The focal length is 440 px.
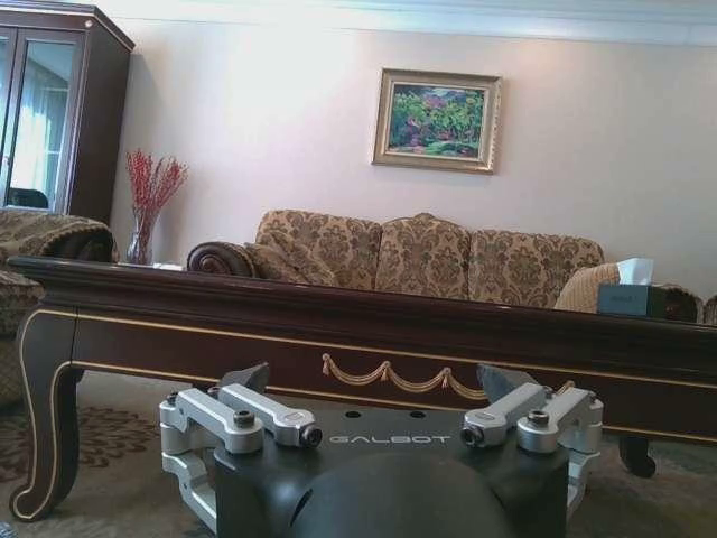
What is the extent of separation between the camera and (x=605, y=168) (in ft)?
9.058

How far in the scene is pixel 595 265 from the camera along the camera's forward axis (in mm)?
2424

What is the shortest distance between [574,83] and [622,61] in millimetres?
335

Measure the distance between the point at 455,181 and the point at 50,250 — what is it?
88.40 inches

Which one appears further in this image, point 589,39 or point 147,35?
point 147,35

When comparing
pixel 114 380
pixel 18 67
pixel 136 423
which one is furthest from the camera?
pixel 18 67

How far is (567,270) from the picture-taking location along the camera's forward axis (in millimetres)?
2418

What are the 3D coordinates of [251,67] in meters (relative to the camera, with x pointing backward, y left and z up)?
(-2.988, 0.694, 1.397)

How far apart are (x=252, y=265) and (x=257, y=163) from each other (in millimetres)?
1152

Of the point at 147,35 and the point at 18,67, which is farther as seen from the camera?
the point at 147,35

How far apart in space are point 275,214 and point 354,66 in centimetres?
117.4

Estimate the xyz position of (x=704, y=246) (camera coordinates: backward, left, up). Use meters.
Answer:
(-2.675, -2.164, 0.159)

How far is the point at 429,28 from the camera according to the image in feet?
9.525

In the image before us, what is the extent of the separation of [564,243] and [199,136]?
2428mm

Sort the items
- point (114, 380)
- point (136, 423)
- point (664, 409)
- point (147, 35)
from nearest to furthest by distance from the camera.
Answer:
point (664, 409), point (136, 423), point (114, 380), point (147, 35)

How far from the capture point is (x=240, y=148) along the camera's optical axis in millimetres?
2970

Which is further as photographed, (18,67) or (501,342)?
(18,67)

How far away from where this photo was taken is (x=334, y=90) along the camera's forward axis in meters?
2.936

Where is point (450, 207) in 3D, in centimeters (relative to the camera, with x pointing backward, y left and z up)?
(-283.7, -63.3, 41.3)

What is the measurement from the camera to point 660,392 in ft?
2.465

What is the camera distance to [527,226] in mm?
2785

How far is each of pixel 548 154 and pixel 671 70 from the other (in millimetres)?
940

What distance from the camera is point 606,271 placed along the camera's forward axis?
2.058 metres
